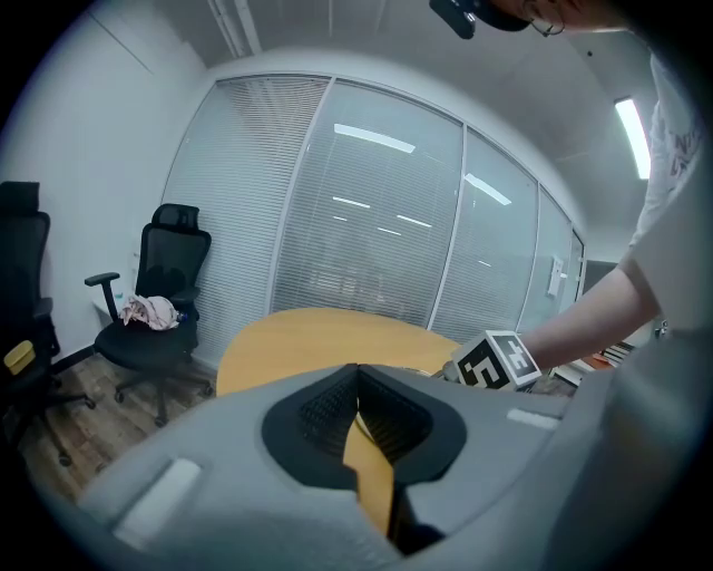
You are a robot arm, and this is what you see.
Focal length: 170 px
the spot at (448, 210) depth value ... 41.3 inches
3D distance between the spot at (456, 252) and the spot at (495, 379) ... 45.8 inches
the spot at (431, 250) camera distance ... 42.4 inches
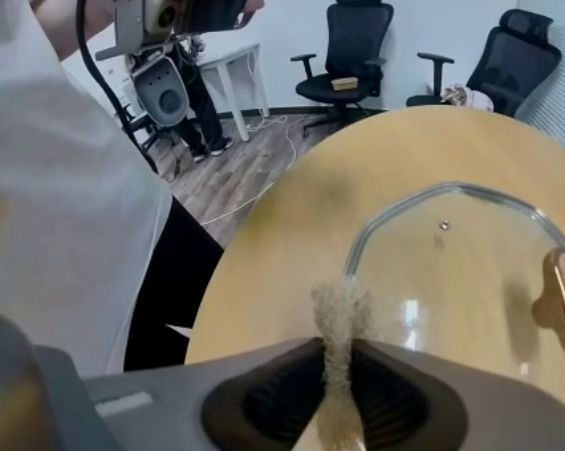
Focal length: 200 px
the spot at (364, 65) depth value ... 47.5 inches
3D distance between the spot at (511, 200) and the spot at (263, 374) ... 11.5 inches
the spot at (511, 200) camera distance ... 5.4 inches
